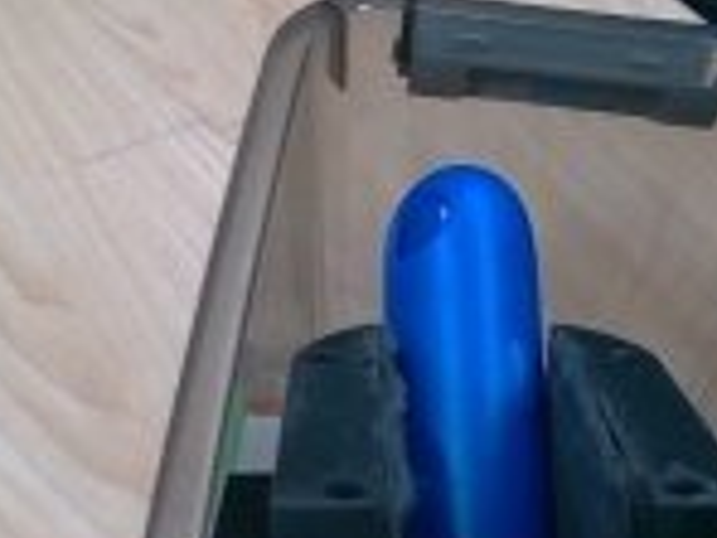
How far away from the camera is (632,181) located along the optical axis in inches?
12.70

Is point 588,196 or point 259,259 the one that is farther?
point 588,196

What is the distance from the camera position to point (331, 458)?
8.0 cm

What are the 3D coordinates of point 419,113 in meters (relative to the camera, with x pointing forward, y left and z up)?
(0.310, -0.018, 0.045)

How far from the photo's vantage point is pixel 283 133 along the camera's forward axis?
0.818ft

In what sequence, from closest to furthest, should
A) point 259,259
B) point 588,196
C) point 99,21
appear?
point 259,259 < point 588,196 < point 99,21

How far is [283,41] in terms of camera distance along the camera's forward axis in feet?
0.903

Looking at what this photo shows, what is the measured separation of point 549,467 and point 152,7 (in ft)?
1.430

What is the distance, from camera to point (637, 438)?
0.271 feet

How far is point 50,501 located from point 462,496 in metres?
0.253

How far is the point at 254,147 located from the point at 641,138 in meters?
0.127

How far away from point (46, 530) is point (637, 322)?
20.2 cm

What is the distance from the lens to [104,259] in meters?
0.391

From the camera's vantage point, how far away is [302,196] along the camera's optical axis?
277mm

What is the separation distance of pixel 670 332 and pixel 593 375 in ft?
0.875

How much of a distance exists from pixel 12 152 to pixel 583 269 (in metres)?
0.231

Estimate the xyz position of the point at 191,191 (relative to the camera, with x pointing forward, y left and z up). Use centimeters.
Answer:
(41.9, 6.5, 3.0)

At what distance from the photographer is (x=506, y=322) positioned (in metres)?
0.117

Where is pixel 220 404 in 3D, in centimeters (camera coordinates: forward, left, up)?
(19.5, 2.5, -2.5)

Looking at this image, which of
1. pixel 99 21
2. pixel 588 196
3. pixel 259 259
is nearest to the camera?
pixel 259 259

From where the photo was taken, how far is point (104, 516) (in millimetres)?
320
